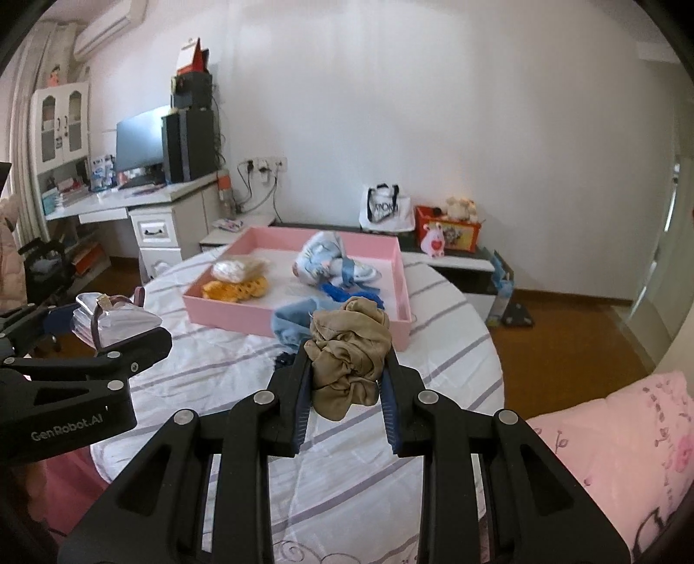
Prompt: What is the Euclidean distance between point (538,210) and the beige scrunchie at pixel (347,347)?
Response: 2.02 metres

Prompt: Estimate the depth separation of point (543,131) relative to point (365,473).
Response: 1.03 metres

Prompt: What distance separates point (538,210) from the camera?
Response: 1.49 metres

